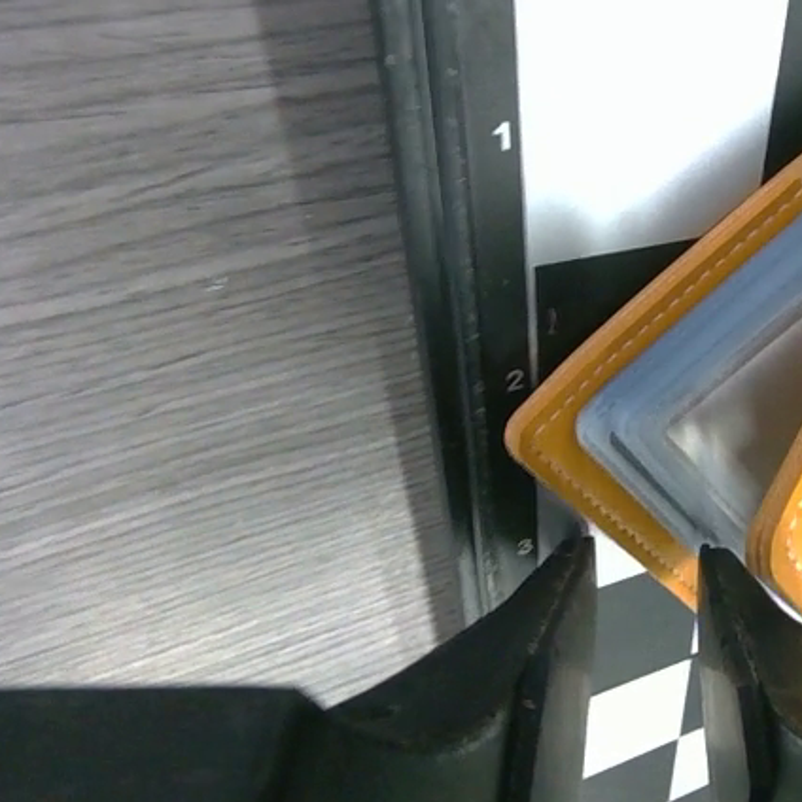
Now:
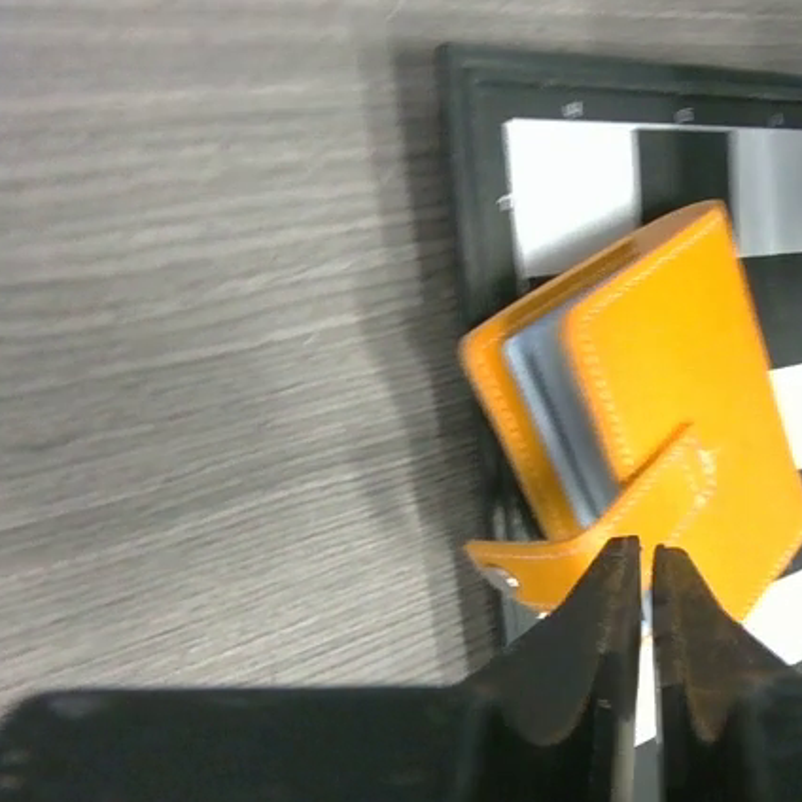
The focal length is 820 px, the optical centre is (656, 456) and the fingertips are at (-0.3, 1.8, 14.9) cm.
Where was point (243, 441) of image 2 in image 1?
[115, 435]
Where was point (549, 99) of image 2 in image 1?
out of view
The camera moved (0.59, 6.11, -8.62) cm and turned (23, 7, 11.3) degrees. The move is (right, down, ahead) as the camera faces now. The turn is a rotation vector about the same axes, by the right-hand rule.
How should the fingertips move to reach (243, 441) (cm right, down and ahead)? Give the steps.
In image 1: (115, 435)
Lens distortion: small
Without the rotation = (115, 435) rotated by (-23, -7, -11.3) degrees = (-71, 942)
Disparity in y = 942 - 441 = 501 px
Pixels from centre = 942 - 456 = 486 px
Depth = (focal length * move down - pixels from centre * move ahead) / disparity = (820 * 6.11 - 486 * (-8.62)) / 501 = (5010.2 - (-4189.32)) / 501 = 9199.52 / 501 = 18.4 cm
Right of the camera = (x - centre x) * depth / focal length = (243 - 656) * 18.4 / 820 = -9.3 cm
Down from the camera = (y - centre y) * depth / focal length = (441 - 456) * 18.4 / 820 = -0.3 cm
From the fingertips = (right, down, depth) - fingertips = (-9.3, -0.3, 18.4) - (-0.3, 1.8, 14.9) = (-9.0, -2.1, 3.5) cm
Between the fingers? no
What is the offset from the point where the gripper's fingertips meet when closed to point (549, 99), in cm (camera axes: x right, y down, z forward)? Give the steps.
In image 1: out of view, so can't triangulate
Depth by eye ~ 19.3 cm
Right of the camera = (x - centre x) * depth / focal length = (549 - 656) * 19.3 / 820 = -2.5 cm
Down from the camera = (y - centre y) * depth / focal length = (99 - 456) * 19.3 / 820 = -8.4 cm
From the fingertips = (right, down, depth) - fingertips = (-2.5, -8.4, 19.3) - (-0.3, 1.8, 14.9) = (-2.2, -10.2, 4.4) cm
Between the fingers? no
